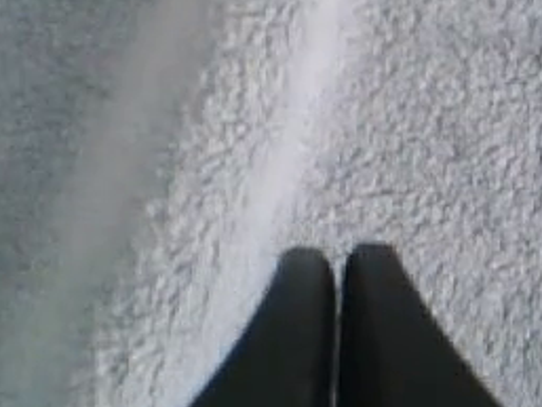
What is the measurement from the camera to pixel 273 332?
0.319 ft

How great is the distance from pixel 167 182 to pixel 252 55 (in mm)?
25

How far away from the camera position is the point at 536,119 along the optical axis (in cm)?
17.7

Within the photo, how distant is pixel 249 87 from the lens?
17.3 cm

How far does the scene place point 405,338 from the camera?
96 millimetres

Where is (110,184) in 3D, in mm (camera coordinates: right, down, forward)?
(-27, -3, 177)

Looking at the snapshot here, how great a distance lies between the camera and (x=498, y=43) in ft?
0.572

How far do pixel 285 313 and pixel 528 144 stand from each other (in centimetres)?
9.1

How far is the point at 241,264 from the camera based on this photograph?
0.590ft

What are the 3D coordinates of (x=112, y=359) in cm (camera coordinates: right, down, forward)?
(-2.6, 2.5, 18.0)

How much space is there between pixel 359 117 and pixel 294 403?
97mm

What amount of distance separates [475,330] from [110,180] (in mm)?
68

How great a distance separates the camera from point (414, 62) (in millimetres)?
175

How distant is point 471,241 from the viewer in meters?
0.181

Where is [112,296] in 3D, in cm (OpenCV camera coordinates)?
(-2.6, 1.5, 17.9)

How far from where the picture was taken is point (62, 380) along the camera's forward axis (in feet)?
0.590

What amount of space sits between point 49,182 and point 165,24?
0.033 metres

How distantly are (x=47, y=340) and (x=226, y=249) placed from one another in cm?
3.2
